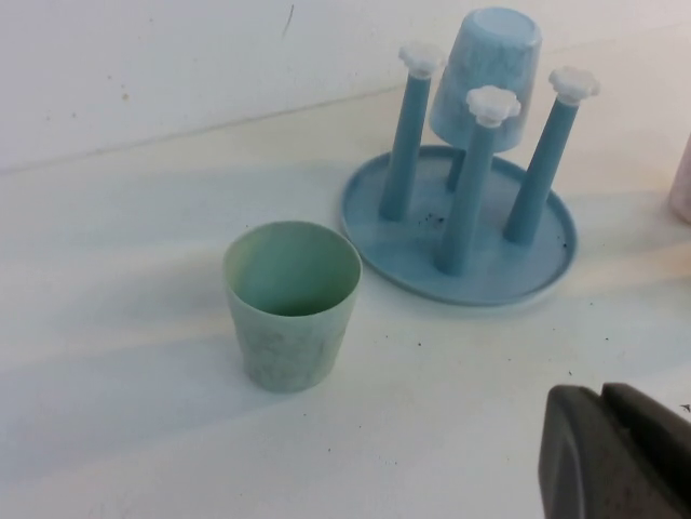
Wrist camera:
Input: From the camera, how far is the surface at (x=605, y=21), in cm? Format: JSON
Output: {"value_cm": 77.8}
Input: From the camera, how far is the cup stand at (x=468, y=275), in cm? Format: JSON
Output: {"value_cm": 49.7}
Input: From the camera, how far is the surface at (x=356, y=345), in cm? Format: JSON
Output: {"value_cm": 44.4}
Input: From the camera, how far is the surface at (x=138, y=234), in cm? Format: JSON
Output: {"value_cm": 51.7}
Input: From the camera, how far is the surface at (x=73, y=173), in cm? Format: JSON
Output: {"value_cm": 56.6}
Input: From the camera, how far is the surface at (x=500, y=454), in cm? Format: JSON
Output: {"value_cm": 39.0}
